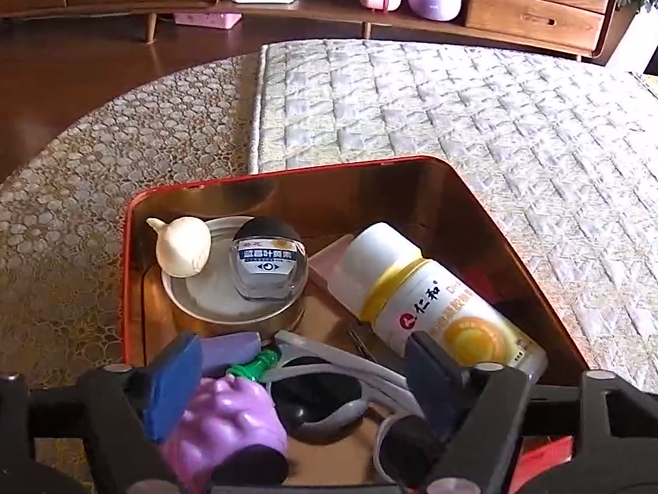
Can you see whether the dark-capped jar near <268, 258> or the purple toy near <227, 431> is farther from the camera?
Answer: dark-capped jar
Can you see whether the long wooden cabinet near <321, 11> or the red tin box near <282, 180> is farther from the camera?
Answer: long wooden cabinet
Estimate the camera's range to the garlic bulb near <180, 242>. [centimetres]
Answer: 24.3
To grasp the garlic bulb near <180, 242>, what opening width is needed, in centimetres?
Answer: 2.7
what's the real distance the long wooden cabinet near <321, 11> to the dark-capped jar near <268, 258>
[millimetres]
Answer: 1543
